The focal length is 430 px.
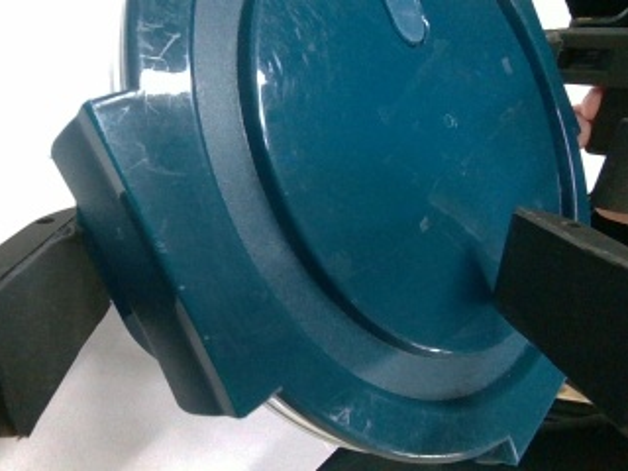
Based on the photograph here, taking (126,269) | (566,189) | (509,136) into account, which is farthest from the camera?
(566,189)

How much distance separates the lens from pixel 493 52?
0.365 ft

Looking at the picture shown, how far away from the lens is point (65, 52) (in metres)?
0.118

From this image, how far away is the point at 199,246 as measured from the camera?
2.41 inches

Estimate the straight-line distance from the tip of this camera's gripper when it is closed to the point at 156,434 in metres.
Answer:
0.071

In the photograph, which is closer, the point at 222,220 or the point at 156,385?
the point at 222,220

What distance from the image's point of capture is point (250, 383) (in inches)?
2.48

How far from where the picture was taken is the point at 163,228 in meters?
0.058

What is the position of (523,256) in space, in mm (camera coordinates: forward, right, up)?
(88, 41, -4)

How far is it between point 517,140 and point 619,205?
0.090 feet

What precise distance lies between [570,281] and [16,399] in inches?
3.58

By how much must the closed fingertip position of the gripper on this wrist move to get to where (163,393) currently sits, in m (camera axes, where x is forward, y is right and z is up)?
(0.009, -0.043, -0.044)

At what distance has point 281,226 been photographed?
0.234 ft

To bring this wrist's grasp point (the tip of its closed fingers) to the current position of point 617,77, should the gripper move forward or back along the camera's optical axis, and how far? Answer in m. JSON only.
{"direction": "forward", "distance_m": 0.058}

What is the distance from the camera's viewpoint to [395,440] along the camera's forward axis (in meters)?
0.079

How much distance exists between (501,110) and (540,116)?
30mm

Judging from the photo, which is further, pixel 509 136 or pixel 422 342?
pixel 509 136

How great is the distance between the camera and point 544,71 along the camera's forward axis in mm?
128

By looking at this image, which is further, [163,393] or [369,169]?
[163,393]

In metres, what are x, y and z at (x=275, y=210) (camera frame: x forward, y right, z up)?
(0.071, -0.007, 0.004)

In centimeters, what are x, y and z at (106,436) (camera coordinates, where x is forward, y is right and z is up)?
(11.0, -5.6, -5.4)

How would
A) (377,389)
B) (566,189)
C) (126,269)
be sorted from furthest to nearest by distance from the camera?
(566,189) → (377,389) → (126,269)

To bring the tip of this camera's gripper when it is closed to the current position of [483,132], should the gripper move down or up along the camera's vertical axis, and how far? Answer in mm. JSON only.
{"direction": "up", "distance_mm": 26}

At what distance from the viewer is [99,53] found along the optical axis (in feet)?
0.405

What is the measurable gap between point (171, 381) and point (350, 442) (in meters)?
0.033

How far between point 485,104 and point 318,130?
0.166 feet

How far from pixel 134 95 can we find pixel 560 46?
16.9cm
